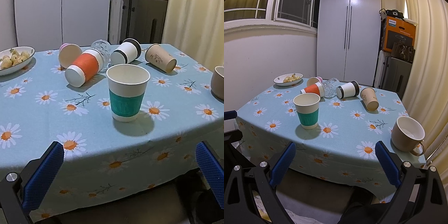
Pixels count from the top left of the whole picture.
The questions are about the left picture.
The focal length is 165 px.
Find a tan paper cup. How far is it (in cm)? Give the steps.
Pixel: (160, 58)
Edge pixels: (147, 48), (173, 70)
Size in pixels = √((173 - 147)² + (70 - 48)²) = 34 px
Actual size ≈ 10.5 cm
Depth = focal length · actual size / size in pixels = 165 · 10.5 / 34 = 51.0 cm
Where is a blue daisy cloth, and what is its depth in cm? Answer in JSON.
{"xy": [23, 111], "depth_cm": 29.8}
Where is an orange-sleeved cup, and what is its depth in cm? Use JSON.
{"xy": [84, 68], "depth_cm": 37.3}
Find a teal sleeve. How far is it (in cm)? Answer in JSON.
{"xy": [127, 104], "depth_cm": 28.1}
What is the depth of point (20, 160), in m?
0.206
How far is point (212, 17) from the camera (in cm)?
98.7
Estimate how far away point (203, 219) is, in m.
0.397
